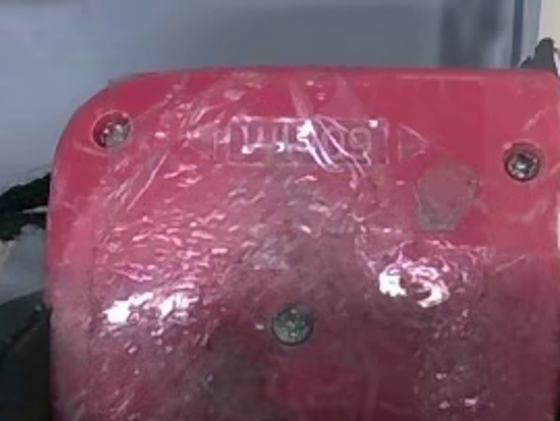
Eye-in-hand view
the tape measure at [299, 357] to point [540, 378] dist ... 0.026 metres.
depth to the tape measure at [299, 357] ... 0.086 metres.
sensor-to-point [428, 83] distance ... 0.090 metres.
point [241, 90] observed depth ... 0.089 metres.
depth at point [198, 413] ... 0.085 metres.
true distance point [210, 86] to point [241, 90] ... 0.003 metres.
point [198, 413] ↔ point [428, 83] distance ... 0.043 metres.
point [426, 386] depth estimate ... 0.087 metres.
